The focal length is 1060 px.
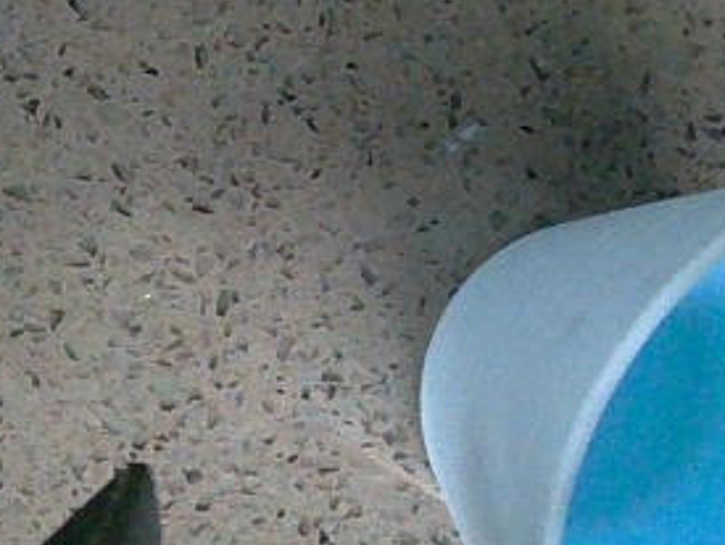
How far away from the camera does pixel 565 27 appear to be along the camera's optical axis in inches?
6.80

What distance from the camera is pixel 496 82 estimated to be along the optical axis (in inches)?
6.73

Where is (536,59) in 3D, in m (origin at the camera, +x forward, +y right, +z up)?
(0.172, 0.028, 0.035)

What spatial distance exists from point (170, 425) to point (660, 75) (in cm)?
9.9

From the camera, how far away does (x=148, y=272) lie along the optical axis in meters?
0.162

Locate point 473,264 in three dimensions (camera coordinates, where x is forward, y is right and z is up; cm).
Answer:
(17.2, 1.8, 0.1)

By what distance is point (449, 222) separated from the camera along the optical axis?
17.1 centimetres

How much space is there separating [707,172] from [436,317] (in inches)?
2.09

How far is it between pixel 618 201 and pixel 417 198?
1.35 inches

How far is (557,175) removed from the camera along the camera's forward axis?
6.84 inches

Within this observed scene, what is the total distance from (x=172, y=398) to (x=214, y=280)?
2.0 cm

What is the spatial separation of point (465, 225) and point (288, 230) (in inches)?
1.13

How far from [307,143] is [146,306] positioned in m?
0.036

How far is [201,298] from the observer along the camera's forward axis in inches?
6.46

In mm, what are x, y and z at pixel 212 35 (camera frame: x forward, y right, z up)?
(162, -23, 36)

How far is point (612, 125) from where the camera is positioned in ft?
0.574

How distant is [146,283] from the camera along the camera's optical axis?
162 millimetres

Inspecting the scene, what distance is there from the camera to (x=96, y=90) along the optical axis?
15.9 cm
